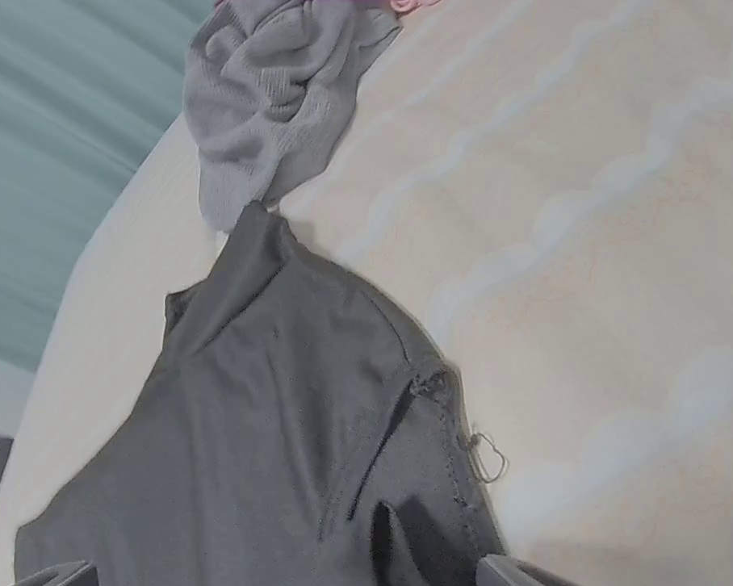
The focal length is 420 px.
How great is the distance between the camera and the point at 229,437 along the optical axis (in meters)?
0.202

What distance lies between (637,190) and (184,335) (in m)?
0.267

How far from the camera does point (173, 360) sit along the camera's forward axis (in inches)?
10.79

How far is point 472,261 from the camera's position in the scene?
0.557 ft

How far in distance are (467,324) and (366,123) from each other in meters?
0.186

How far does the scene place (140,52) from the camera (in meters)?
1.264

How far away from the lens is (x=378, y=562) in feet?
0.379

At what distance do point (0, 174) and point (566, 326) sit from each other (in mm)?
2079

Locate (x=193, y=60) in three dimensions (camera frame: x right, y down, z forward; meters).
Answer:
(-0.126, -0.187, 0.293)

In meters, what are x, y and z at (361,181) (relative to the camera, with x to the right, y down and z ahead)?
(-0.002, -0.067, 0.251)

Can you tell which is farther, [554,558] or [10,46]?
[10,46]

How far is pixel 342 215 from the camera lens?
0.245 metres

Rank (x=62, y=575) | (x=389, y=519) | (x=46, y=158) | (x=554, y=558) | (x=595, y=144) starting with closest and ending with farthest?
1. (x=62, y=575)
2. (x=554, y=558)
3. (x=389, y=519)
4. (x=595, y=144)
5. (x=46, y=158)

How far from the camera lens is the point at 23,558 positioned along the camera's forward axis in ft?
1.140

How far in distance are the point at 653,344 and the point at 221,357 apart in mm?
210

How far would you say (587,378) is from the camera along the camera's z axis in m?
0.120

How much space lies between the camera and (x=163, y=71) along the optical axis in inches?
52.47

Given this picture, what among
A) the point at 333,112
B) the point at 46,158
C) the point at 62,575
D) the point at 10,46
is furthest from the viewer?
the point at 46,158

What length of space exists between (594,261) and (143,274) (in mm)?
525

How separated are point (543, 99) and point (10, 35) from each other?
1.780 m

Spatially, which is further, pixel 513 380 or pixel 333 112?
pixel 333 112

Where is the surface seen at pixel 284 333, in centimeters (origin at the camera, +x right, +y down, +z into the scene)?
(-4.1, 2.0, 20.6)

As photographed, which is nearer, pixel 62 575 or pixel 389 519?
pixel 62 575
